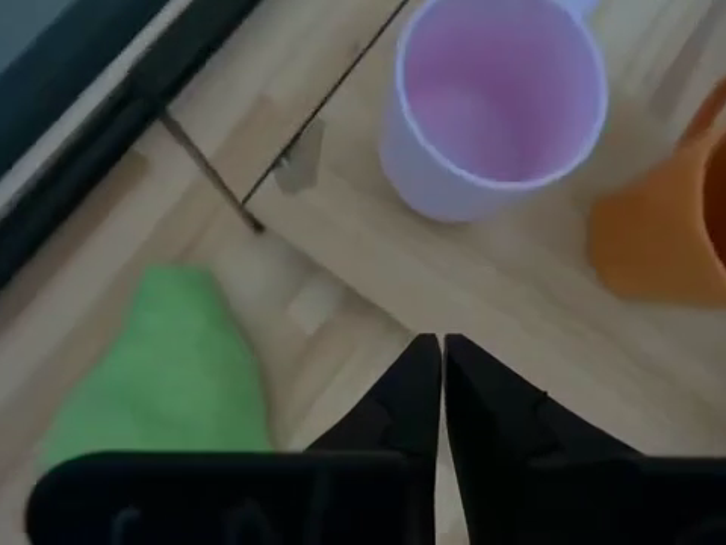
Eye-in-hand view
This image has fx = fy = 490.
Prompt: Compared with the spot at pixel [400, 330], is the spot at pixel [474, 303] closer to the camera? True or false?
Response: True.

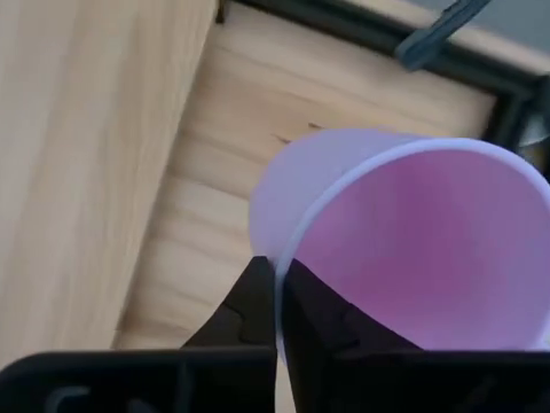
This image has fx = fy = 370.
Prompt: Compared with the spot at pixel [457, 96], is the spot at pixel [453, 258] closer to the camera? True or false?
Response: True.

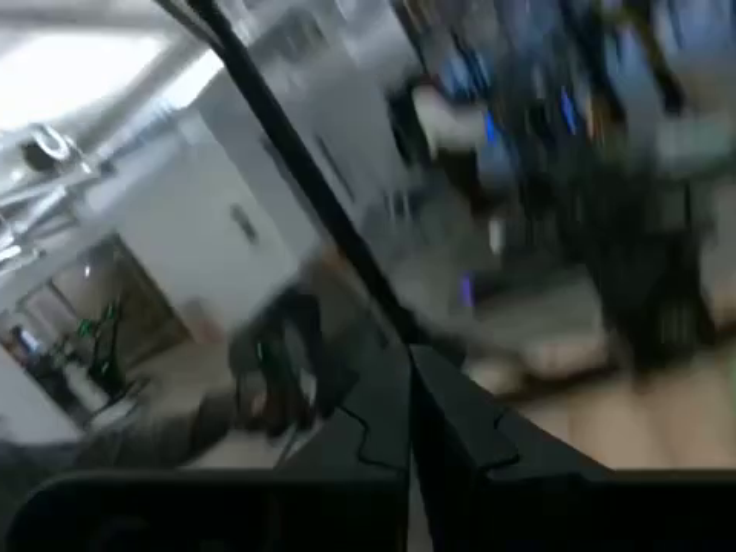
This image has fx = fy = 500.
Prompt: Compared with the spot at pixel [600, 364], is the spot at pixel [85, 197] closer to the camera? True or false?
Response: False.

